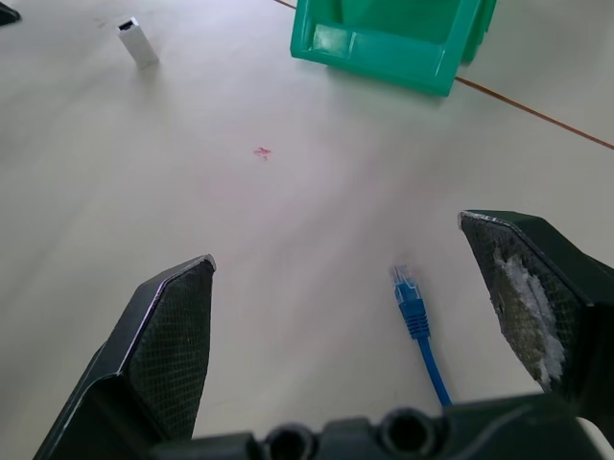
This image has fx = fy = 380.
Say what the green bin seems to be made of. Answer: The green bin seems to be made of smooth, shiny plastic.
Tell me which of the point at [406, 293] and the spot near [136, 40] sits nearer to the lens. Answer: point at [406, 293]
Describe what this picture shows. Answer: Two dark gripper fingers reach over a pale surface where a blue network cable with a clear plug, a small white block-like piece with a dark opening and a green bin can be seen.
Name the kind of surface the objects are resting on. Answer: A plain whitish tabletop
